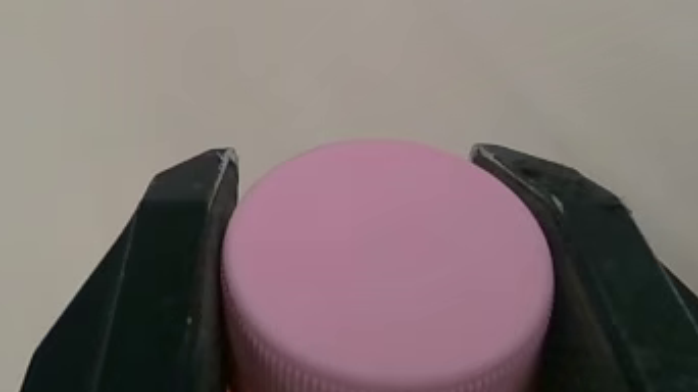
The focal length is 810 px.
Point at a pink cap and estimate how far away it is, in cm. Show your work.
Pixel: (384, 292)
Edges: (227, 326), (547, 326)
Span in the image = 547 - 227 = 320 px
True span ~ 2.8 cm
Distance from the camera = focal length * true span / span in the image = 810 * 2.8 / 320 = 7.1 cm
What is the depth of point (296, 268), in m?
0.072
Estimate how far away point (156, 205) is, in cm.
7.8
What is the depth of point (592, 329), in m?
0.065
